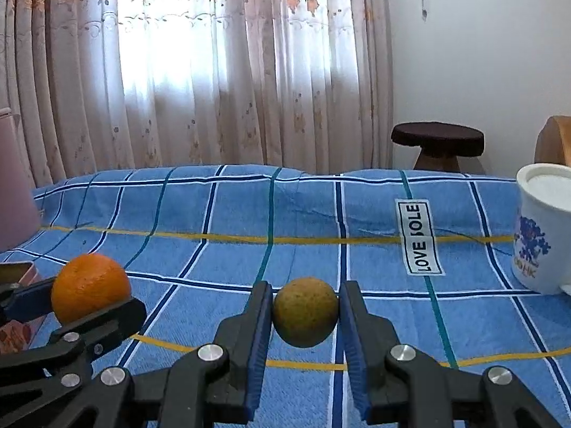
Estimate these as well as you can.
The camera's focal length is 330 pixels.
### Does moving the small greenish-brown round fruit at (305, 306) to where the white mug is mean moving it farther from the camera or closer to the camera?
farther

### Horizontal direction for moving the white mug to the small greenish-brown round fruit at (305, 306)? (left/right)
left

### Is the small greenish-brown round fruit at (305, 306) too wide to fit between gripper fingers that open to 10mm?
Yes.

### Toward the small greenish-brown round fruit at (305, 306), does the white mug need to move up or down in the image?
down

